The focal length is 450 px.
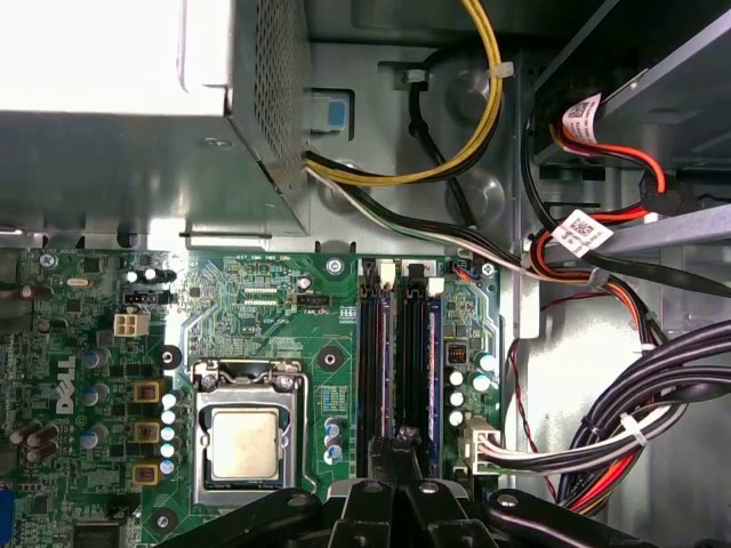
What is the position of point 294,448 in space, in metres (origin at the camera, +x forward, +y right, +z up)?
(0.205, -0.032, -0.076)

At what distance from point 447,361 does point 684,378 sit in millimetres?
89

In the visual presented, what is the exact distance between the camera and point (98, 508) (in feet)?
0.672

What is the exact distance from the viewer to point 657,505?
9.20 inches

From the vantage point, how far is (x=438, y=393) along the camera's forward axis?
19.6cm

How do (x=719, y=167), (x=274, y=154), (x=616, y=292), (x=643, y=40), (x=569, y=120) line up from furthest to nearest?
(x=719, y=167), (x=616, y=292), (x=569, y=120), (x=643, y=40), (x=274, y=154)

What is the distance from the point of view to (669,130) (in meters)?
0.174

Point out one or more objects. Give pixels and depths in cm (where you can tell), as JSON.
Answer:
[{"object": "processor socket", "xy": [243, 444], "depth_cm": 20.3}, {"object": "power supply box", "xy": [126, 103], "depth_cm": 7.2}, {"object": "red cable", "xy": [642, 158]}, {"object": "green motherboard", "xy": [246, 309], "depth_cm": 21.1}]

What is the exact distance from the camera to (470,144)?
0.169m

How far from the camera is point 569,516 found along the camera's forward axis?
99 mm

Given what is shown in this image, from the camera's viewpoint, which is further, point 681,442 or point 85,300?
point 681,442

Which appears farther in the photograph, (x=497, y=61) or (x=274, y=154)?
(x=497, y=61)

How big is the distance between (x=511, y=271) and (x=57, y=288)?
0.708ft

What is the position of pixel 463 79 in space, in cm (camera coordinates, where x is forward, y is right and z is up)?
(23.0, 5.1, 10.3)

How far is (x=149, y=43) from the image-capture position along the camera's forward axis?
7.2 cm

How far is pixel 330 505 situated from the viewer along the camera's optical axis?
0.109m

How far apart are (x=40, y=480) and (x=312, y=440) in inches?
4.93

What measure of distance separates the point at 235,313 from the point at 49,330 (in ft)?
0.280
